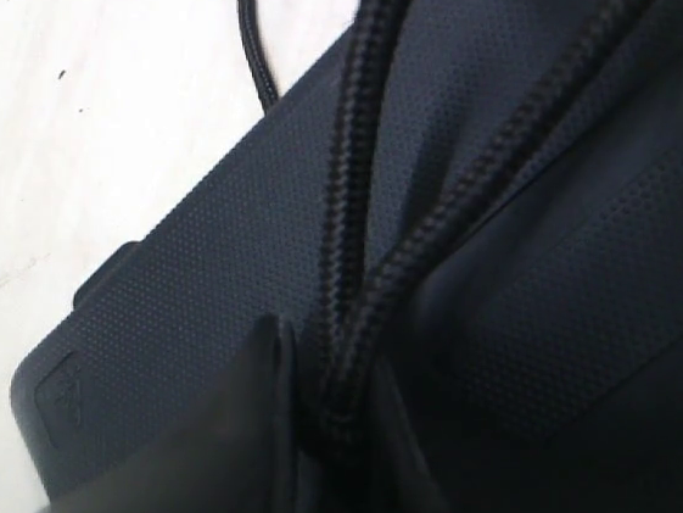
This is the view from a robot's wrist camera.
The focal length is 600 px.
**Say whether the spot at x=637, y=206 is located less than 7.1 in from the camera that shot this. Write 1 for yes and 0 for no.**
1

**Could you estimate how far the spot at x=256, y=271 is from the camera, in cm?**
13.5 cm

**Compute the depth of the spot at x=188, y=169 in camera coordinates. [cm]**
22.3 cm

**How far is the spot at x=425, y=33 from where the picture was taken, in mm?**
125 mm

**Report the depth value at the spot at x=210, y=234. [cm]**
14.2 cm

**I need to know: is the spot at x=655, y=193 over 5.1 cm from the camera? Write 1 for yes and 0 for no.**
1

